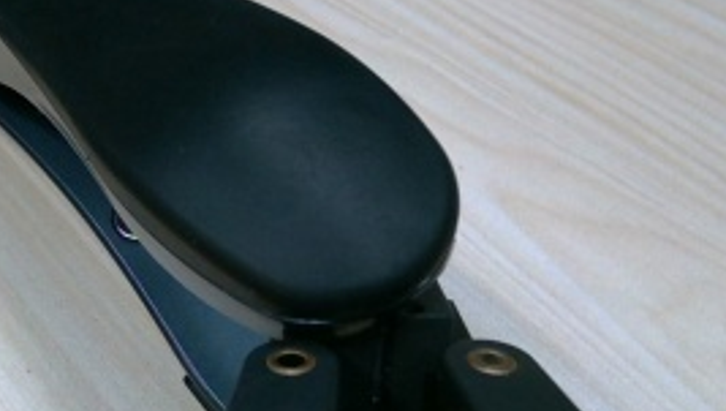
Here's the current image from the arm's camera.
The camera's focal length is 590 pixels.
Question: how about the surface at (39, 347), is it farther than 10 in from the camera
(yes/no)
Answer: no

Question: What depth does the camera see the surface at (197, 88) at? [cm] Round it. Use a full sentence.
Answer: The surface at (197, 88) appears at a camera distance of 10 cm.

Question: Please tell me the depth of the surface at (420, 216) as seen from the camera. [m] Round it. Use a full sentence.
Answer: Looking through the camera, the surface at (420, 216) is about 0.09 m away.

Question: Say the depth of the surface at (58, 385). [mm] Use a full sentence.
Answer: From the viewpoint of this photo, the surface at (58, 385) is 163 mm away.

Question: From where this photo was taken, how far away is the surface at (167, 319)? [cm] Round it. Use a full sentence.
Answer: The estimated depth of the surface at (167, 319) from the camera is 16 cm.

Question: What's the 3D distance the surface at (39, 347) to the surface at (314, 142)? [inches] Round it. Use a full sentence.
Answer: The Euclidean distance from the surface at (39, 347) to the surface at (314, 142) measures 5 in.

